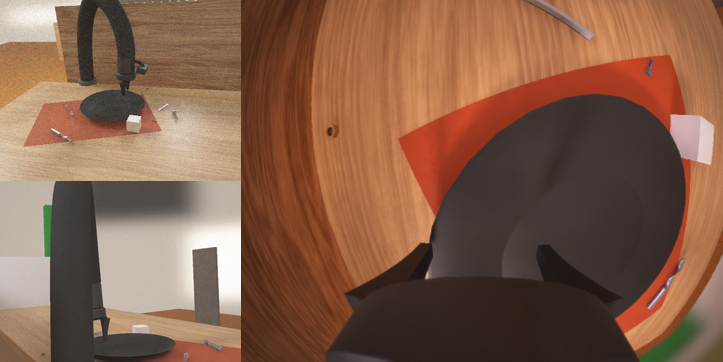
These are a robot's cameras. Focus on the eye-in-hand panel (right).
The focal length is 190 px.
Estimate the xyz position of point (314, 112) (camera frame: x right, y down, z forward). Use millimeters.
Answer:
(-138, -57, 108)

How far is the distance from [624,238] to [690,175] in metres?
0.13

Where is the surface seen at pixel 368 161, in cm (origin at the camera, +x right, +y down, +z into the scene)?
(-8.1, -1.4, 12.1)

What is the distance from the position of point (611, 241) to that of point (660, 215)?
2.49 inches

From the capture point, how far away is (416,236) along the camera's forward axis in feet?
0.45

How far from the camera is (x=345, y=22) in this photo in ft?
0.29

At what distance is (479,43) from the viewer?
0.339 ft

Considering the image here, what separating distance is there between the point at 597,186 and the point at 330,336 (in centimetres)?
65.7

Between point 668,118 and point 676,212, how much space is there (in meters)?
0.09

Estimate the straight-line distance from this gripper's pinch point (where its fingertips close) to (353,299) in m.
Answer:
0.08

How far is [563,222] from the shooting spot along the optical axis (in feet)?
0.43

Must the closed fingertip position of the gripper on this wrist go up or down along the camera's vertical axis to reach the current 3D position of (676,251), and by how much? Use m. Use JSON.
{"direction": "down", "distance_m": 0.059}

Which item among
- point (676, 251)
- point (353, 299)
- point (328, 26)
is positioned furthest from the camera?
point (676, 251)

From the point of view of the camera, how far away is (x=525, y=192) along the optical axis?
0.395 feet

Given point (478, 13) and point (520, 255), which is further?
point (520, 255)

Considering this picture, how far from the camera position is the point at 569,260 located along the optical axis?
0.14 m

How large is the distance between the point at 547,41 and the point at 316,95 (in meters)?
0.18

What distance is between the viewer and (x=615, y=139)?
4.25 inches

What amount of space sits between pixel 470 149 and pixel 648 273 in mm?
233

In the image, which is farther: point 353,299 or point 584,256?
point 584,256

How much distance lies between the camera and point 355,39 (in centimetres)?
9.6

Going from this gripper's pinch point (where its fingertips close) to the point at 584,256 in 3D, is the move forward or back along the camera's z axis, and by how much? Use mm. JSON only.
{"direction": "forward", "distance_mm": 34}

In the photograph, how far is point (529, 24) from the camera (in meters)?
0.10

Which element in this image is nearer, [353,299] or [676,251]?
[353,299]

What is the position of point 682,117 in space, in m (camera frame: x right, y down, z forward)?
(0.183, -0.058, 0.099)

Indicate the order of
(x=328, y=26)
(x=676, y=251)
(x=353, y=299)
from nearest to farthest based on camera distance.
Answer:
1. (x=353, y=299)
2. (x=328, y=26)
3. (x=676, y=251)

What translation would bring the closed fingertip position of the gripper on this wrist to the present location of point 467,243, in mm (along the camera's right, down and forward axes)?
(-11, -1, 15)
